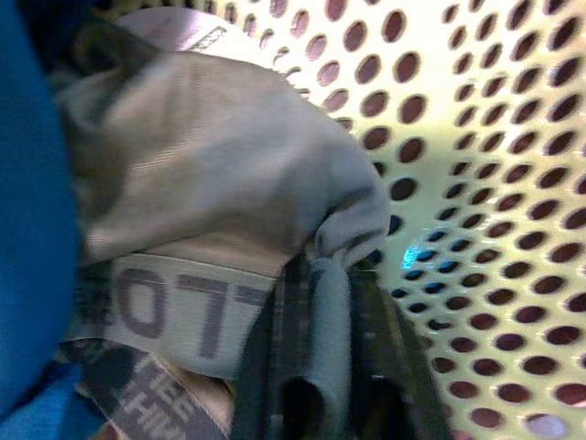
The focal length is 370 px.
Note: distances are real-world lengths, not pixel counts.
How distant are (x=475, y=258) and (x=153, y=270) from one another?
0.09 metres

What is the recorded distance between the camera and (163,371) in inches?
4.13

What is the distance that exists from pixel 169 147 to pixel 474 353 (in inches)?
3.97

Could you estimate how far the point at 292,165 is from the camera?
8.7cm

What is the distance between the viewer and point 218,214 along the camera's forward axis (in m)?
0.09

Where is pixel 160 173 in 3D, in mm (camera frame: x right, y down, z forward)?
(-34, -11, 92)

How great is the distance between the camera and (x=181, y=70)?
92 millimetres

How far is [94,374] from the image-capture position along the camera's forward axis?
11.0 centimetres

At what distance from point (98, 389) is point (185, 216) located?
61 millimetres

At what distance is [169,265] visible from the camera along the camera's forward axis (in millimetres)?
102

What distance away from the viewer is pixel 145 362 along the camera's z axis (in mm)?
106

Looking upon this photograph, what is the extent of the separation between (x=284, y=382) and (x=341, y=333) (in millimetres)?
15

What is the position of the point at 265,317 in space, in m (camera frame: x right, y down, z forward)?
(-0.006, 0.020, 0.075)

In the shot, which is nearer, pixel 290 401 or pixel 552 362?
pixel 290 401

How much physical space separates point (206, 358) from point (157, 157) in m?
0.06

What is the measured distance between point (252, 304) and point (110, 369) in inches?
1.96

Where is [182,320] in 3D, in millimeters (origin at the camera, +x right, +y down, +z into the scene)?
(-31, 29, 102)

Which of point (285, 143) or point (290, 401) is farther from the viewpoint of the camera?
point (285, 143)

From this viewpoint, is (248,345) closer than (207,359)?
Yes

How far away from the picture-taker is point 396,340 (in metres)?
0.07

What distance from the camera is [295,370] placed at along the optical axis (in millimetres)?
63
